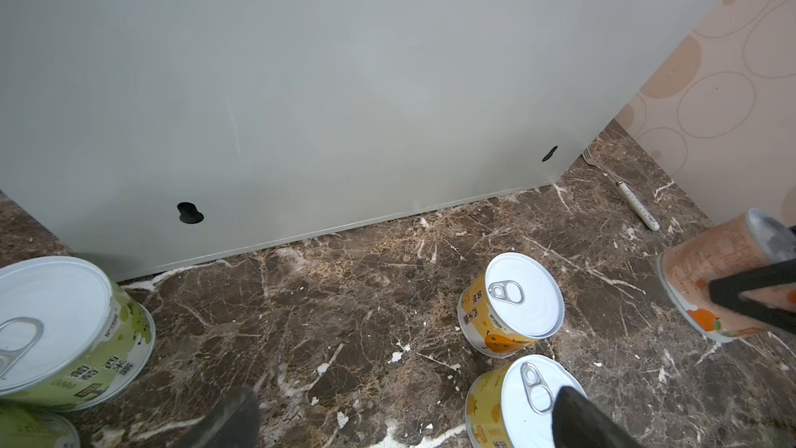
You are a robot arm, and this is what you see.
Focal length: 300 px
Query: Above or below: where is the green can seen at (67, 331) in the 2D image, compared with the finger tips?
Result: Above
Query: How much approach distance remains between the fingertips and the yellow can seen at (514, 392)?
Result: About 81 mm
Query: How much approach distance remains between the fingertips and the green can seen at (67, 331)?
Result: About 68 mm
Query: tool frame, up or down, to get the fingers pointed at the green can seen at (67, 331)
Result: Down
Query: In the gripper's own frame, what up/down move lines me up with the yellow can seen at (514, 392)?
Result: 103 mm down
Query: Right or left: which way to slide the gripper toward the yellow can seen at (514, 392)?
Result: Right
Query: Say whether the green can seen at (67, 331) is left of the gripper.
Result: Yes
